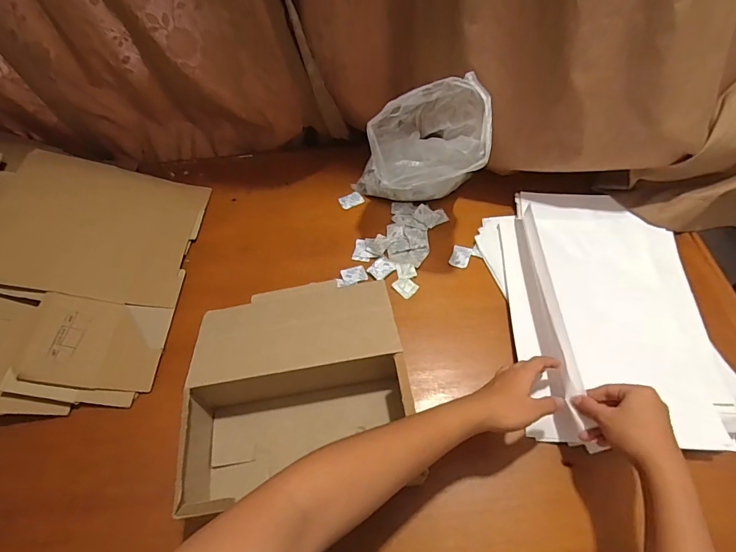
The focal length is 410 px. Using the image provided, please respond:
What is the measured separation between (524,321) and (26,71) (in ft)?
2.930

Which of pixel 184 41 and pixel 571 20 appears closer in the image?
pixel 571 20

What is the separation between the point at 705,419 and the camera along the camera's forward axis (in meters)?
0.513

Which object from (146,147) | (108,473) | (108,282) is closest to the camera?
(108,473)

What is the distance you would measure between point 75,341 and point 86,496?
0.215 m

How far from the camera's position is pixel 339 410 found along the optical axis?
65.2 centimetres

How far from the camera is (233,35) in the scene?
63.4 cm

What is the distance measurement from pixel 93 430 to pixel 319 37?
2.150 ft

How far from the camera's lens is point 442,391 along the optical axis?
562mm

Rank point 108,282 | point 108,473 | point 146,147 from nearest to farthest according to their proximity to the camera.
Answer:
point 108,473 → point 108,282 → point 146,147

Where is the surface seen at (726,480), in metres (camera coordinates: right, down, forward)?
(0.424, 0.242, 0.504)

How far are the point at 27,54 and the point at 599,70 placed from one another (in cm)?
85.6

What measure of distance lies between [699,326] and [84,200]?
1.016 meters

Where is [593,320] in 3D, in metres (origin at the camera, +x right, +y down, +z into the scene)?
(0.331, 0.066, 0.620)

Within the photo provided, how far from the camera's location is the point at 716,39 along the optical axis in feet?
1.710

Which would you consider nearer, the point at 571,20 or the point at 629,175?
the point at 571,20

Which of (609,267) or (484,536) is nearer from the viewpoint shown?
(484,536)

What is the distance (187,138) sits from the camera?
87.3 cm

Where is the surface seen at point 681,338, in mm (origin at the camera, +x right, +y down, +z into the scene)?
(422, 84, 573)

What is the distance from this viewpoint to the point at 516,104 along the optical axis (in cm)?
58.2

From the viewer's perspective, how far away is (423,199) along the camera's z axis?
0.720m

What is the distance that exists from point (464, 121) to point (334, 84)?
253 millimetres

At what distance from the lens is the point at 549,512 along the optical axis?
482 millimetres
